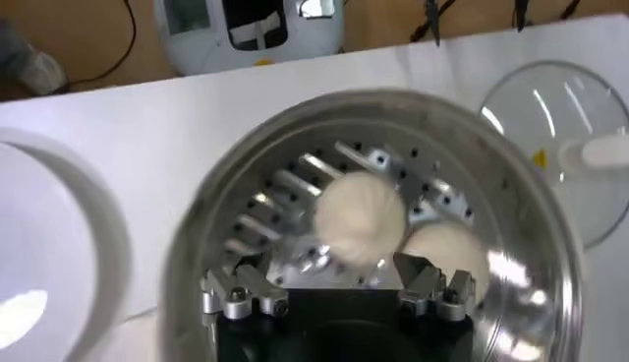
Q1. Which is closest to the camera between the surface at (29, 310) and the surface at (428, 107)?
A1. surface at (428, 107)

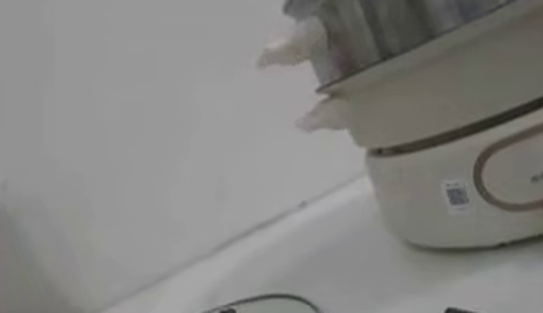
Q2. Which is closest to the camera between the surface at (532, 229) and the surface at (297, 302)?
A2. surface at (532, 229)

